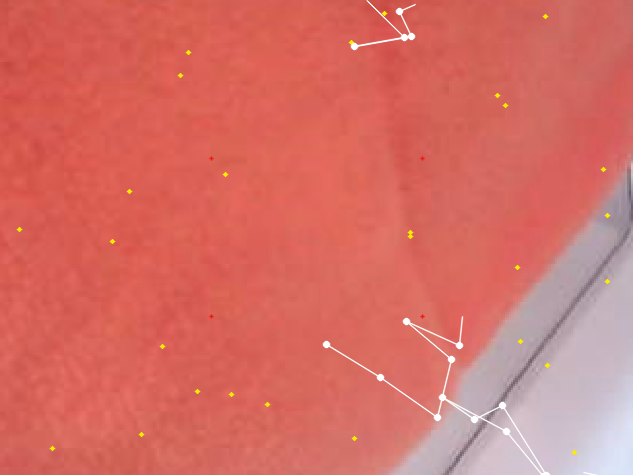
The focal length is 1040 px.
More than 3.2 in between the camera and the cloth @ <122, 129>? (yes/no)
Yes.

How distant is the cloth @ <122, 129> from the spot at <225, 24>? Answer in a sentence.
The cloth @ <122, 129> lies at a distance from the spot at <225, 24> of about 0.9 in.

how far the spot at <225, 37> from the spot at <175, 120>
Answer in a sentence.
The Euclidean distance from the spot at <225, 37> to the spot at <175, 120> measures 0.6 in.

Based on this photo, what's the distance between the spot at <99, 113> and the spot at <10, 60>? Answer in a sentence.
As the crow flies, the spot at <99, 113> to the spot at <10, 60> is 0.6 in.

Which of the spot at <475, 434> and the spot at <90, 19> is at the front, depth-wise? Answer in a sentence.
In the depth comparison of the spot at <475, 434> and the spot at <90, 19>, the closer one is the spot at <90, 19>.

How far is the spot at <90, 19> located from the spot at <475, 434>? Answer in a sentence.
The straight-line distance between the spot at <90, 19> and the spot at <475, 434> is 8.6 in.

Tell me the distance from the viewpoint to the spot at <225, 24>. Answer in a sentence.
Seen from the camera, the spot at <225, 24> lies at a depth of 6.0 in.

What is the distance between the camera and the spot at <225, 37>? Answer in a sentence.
The camera is separated from the spot at <225, 37> by 6.0 in.

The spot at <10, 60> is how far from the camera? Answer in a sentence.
The range from the camera to the spot at <10, 60> is 5.1 in.

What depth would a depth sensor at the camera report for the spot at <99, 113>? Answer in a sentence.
The spot at <99, 113> appears at a camera distance of 5.6 in.

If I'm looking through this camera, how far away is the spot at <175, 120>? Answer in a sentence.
Seen from the camera, the spot at <175, 120> lies at a depth of 6.0 in.

